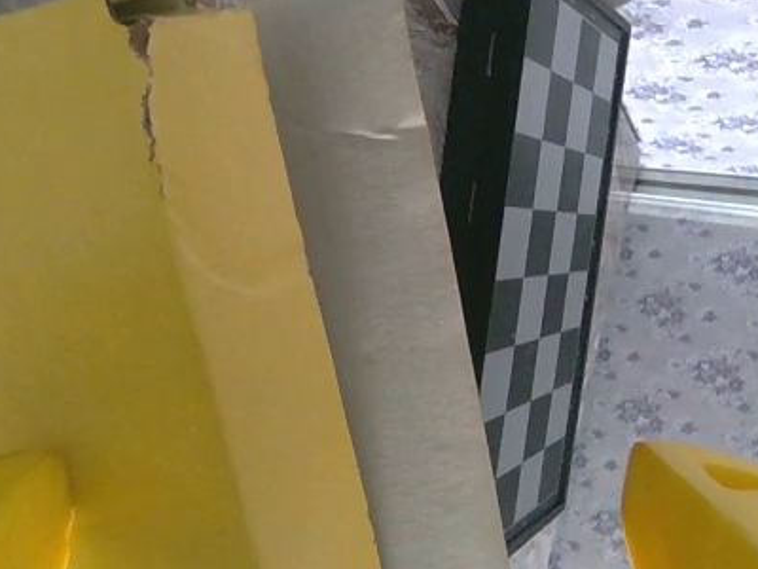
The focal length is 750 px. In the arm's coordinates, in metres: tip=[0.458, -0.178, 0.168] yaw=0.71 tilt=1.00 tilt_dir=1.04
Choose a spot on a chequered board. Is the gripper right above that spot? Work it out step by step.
Chequered board: pixel (569, 78)
Where the gripper would land: (288, 468)
Gap right in the picture ≈ 0.384 m
Gap up in the picture ≈ 0.048 m
Picture right, in the arm's axes = (cos(yaw), sin(yaw)) = (cos(0.71), sin(0.71)) = (0.758, 0.652)
Picture up, in the arm's axes = (-sin(yaw), cos(yaw)) = (-0.652, 0.758)
Move = gap right × picture right + gap up × picture up = 0.384 × (0.758, 0.652) + 0.048 × (-0.652, 0.758) = (0.260, 0.287) m
Goal = tip + move = (0.458, -0.178) + (0.260, 0.287) = (0.718, 0.109) m
Length of the move = √(0.260² + 0.287²) = 0.387 m
Lined up (within 0.02 m)? 0.387 ≥ 0.02, so no
